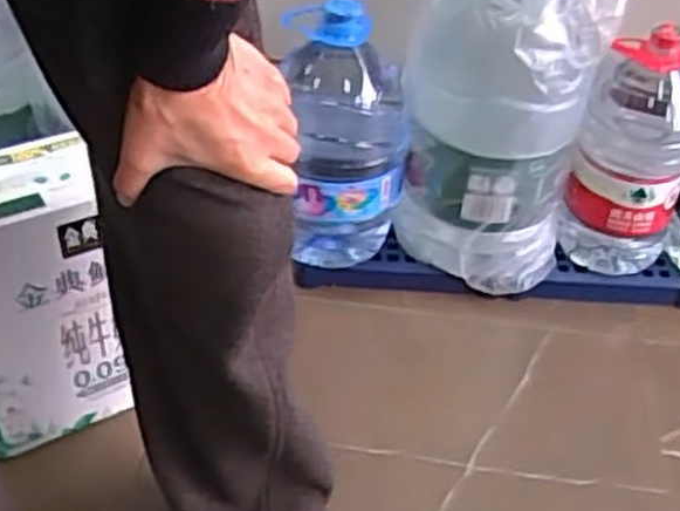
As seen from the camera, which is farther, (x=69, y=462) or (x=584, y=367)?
(x=584, y=367)

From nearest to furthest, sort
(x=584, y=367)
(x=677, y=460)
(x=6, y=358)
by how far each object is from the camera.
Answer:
1. (x=6, y=358)
2. (x=677, y=460)
3. (x=584, y=367)

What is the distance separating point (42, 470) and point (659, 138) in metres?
0.814

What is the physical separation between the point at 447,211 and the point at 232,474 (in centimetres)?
45.5

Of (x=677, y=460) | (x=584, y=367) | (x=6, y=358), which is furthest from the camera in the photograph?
(x=584, y=367)

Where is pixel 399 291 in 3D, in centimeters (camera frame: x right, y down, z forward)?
(7.9, 4.7, 117.0)

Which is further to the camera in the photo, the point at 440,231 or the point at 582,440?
the point at 440,231

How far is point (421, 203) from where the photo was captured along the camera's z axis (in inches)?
44.56

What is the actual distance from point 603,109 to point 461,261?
10.32 inches

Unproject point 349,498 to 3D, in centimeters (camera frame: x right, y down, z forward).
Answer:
(1.1, 25.4, 94.0)

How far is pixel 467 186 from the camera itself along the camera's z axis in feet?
3.523

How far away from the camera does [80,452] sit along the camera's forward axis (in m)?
1.017

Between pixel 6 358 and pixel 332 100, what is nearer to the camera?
pixel 6 358

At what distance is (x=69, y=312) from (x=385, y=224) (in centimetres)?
42.8

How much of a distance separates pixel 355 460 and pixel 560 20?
0.528m

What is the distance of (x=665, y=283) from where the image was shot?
1176mm

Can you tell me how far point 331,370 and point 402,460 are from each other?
160 millimetres

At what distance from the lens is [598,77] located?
1.068 metres

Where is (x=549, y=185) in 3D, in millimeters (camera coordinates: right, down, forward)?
(262, -87, 1102)

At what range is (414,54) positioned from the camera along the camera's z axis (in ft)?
3.478

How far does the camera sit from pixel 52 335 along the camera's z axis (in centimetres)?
92.9

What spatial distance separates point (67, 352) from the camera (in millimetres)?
951

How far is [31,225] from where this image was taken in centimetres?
84.4
